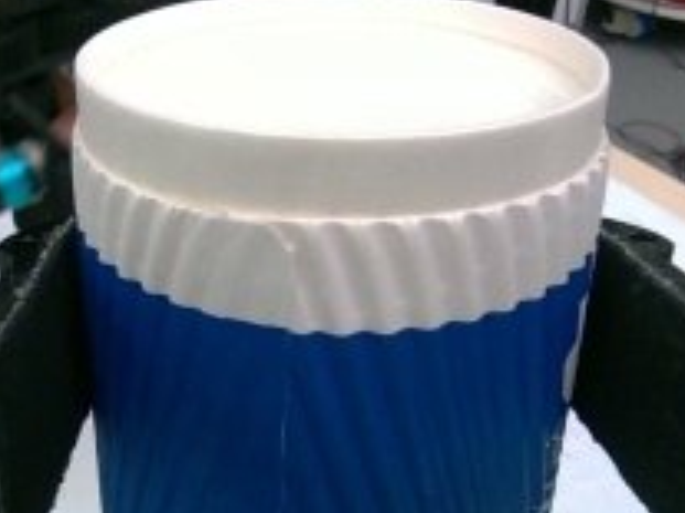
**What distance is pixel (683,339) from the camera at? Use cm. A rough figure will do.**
around 8 centimeters

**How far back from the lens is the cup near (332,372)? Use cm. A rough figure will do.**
around 7 centimeters

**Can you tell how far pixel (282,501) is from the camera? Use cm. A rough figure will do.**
around 8 centimeters

